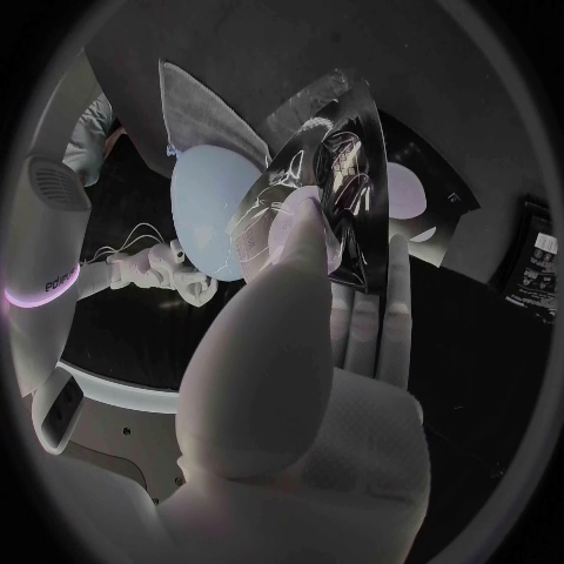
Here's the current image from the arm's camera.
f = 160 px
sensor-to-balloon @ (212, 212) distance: 8.0 inches.
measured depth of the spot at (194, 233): 8.5 inches.
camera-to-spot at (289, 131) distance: 6.0 inches.
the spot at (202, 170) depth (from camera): 7.3 inches.
